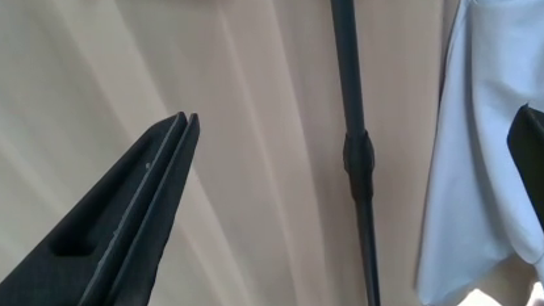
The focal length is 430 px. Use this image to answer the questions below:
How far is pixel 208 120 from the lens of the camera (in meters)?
0.619

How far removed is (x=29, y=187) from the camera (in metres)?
0.700

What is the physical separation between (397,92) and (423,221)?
0.292 metres

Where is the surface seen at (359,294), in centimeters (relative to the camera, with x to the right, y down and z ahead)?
(20.5, 33.0, 98.7)

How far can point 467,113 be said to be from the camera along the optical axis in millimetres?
558

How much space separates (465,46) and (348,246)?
47.7 centimetres

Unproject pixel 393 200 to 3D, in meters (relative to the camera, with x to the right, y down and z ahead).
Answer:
(0.213, 0.082, 0.733)

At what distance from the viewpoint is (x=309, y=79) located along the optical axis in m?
0.567

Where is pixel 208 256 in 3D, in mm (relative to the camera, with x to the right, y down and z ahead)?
(-120, 200, 852)

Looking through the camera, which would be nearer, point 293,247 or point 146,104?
point 146,104

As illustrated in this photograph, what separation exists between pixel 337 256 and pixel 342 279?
8.9cm

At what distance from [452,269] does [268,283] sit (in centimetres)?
39.0

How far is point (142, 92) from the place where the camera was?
1.890 feet

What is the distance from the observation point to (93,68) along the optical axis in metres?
0.545

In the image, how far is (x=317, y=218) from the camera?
758 mm

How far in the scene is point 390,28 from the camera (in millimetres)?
505

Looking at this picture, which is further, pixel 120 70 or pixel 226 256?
pixel 226 256

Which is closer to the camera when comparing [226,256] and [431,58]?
[431,58]

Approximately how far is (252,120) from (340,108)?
0.126 m

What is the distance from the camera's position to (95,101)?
583 millimetres

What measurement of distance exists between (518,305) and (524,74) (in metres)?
0.877
